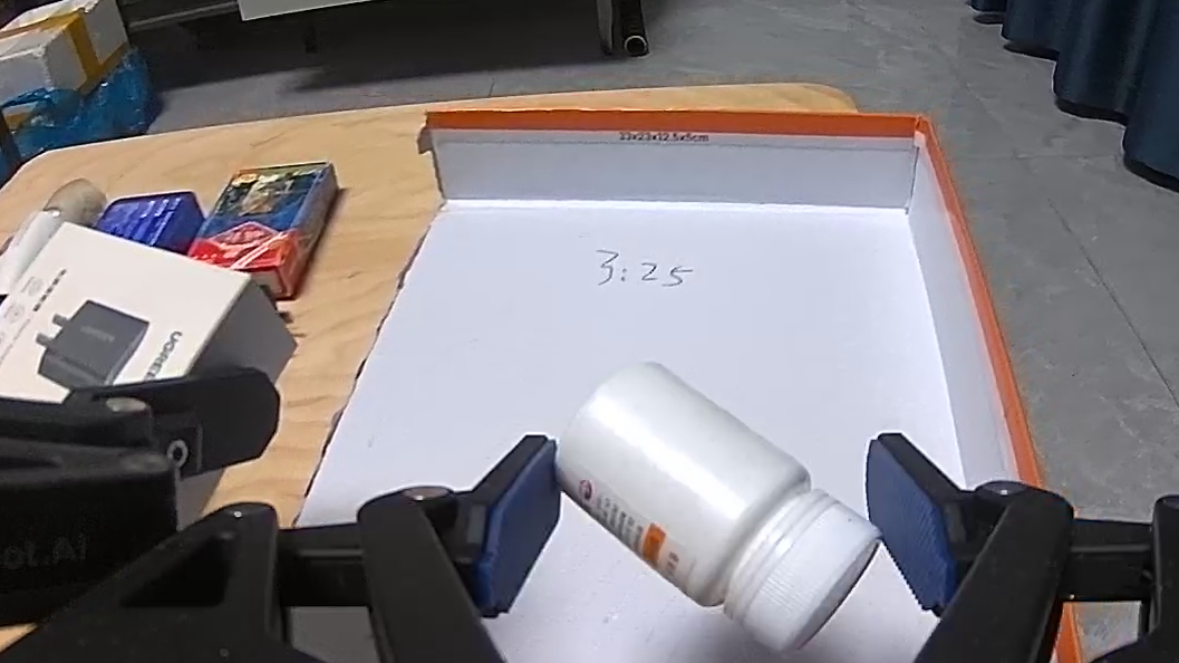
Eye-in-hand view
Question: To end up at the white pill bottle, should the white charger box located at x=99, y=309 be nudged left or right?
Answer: right

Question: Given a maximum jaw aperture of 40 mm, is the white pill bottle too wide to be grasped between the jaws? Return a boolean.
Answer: false

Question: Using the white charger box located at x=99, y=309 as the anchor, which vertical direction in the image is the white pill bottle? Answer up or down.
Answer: down

